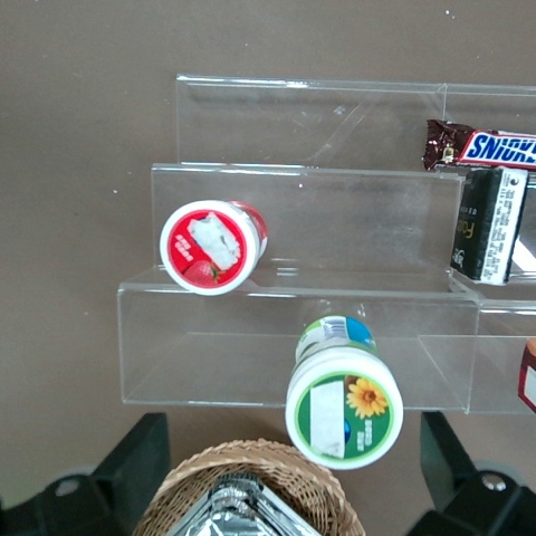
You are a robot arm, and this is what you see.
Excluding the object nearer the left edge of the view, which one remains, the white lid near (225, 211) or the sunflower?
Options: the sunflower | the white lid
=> the sunflower
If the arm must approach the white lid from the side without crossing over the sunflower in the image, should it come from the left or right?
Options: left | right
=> left
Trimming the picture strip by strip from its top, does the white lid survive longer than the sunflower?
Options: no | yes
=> no
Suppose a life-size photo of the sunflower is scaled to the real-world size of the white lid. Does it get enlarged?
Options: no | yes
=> yes
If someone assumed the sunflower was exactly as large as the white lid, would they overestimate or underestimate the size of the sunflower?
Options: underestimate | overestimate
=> overestimate
